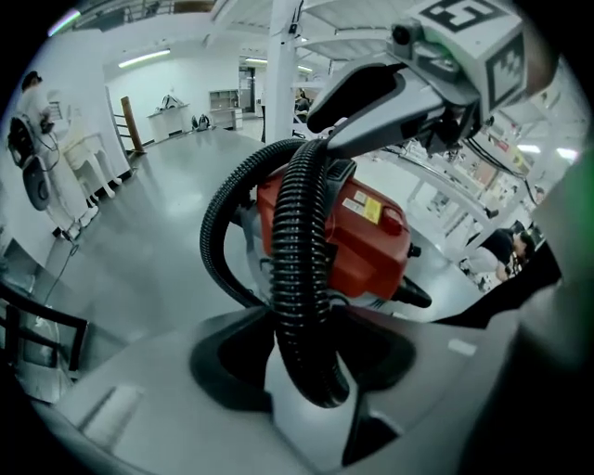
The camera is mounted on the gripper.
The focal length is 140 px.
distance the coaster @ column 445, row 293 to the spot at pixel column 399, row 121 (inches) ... Not in frame.
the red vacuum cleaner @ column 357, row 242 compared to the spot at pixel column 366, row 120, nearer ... spot at pixel column 366, row 120
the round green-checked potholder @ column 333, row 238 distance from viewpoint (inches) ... Not in the image.
